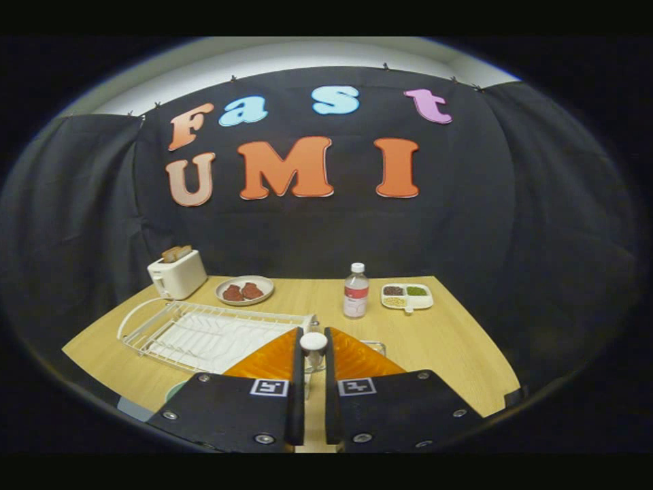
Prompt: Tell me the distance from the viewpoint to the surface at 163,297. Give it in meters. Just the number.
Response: 0.579

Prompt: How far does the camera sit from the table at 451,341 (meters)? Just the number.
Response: 0.427

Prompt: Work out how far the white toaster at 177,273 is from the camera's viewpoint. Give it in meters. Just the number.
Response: 0.579

